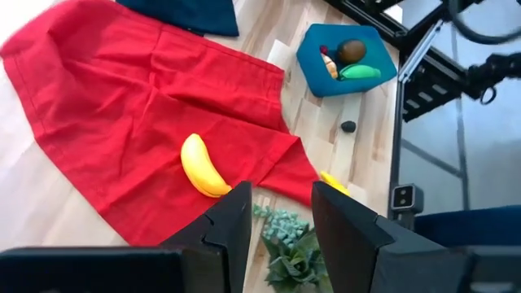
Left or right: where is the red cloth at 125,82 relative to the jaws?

left

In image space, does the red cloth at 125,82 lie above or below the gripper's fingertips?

above

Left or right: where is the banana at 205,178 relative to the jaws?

left

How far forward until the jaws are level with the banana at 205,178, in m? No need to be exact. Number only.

0.22

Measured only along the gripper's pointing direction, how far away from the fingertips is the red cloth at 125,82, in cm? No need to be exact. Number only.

28

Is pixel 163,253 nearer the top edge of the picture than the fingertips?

no

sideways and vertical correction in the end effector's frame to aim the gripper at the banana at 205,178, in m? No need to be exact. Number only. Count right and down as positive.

[-0.09, 0.10]

